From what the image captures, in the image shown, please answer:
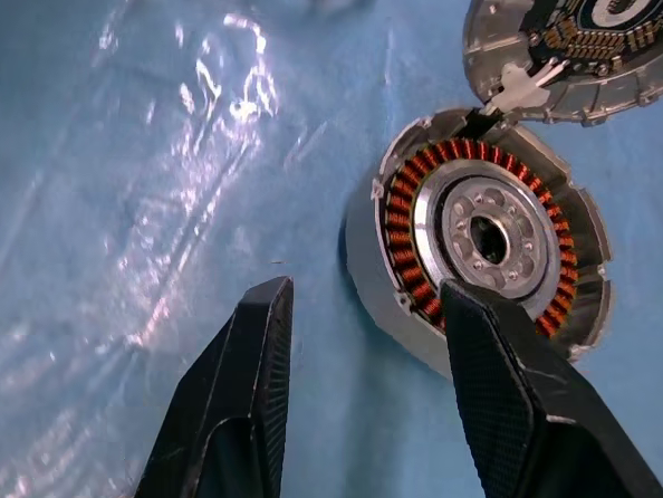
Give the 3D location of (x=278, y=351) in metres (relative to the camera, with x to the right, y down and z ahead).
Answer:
(-0.010, 0.018, 0.079)

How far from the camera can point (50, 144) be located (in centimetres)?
13.6

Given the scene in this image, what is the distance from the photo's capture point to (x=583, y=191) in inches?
6.65

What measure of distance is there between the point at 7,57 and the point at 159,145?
55 mm

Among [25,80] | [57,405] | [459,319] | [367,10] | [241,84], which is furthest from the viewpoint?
[367,10]

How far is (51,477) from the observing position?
0.362 ft

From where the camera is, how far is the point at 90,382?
0.120 metres

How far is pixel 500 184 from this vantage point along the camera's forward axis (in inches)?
6.32

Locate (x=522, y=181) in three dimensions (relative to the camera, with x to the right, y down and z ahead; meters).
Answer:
(0.071, -0.025, 0.166)

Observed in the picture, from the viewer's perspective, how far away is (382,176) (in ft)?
0.477

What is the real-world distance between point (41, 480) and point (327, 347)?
0.287ft

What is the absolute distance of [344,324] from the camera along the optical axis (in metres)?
0.156

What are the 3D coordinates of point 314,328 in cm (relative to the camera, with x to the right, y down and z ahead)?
(-0.6, 2.7, 15.2)

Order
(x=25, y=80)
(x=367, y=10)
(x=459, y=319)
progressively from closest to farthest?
(x=459, y=319) → (x=25, y=80) → (x=367, y=10)

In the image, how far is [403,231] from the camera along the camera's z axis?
14.2 cm

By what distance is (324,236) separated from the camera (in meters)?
0.164

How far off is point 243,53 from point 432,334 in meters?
0.130

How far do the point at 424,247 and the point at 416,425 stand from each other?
64 millimetres

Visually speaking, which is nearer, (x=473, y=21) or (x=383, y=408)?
(x=473, y=21)

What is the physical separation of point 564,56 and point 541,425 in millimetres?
130
